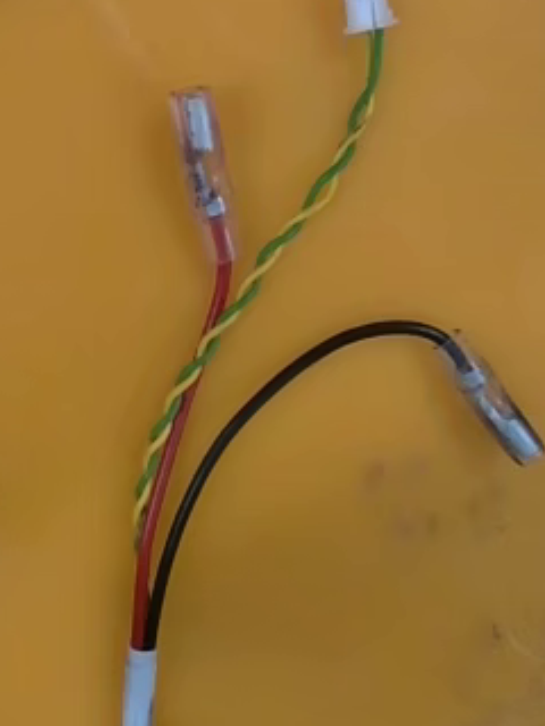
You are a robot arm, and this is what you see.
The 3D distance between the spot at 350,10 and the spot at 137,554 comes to 3.3 inches.
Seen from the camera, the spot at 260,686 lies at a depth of 5.8 inches.
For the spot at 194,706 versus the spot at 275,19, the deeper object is the spot at 194,706.
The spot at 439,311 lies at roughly 5.3 inches from the camera.
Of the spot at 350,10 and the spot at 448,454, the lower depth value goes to the spot at 350,10.
